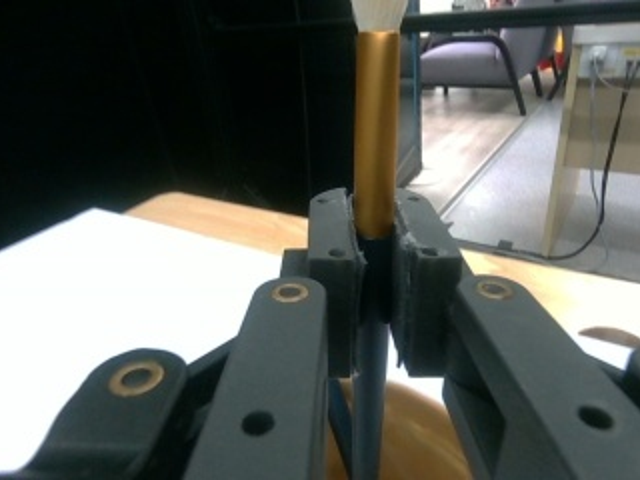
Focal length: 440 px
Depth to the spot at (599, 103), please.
about 115.8 centimeters

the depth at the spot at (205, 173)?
about 148.3 centimeters

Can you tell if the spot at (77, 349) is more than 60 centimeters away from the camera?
no

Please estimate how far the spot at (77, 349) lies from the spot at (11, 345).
about 5.7 centimeters

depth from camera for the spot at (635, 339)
about 27.5 centimeters

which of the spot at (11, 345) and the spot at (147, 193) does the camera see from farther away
the spot at (147, 193)

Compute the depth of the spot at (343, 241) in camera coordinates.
about 8.9 centimeters

